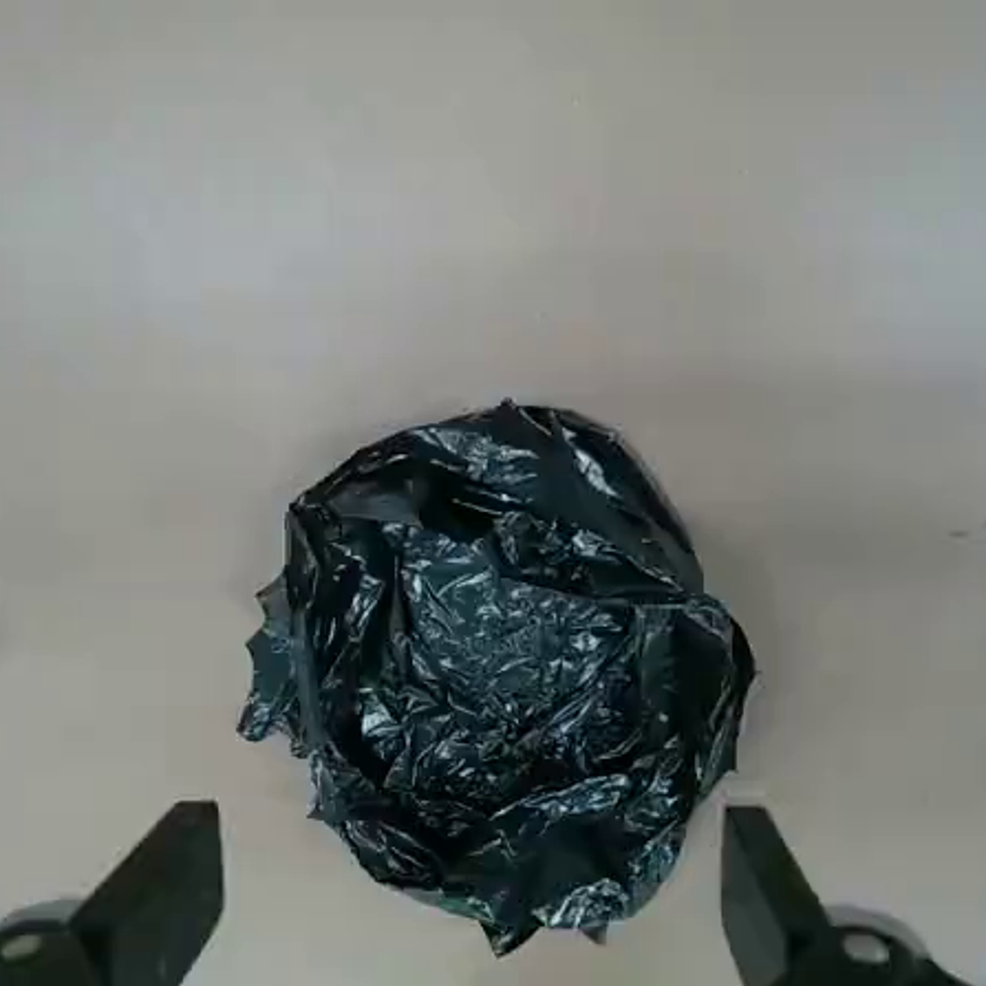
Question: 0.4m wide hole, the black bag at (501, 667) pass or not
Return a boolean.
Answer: true

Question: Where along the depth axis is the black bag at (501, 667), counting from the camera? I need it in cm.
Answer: It's about 62.3cm away.

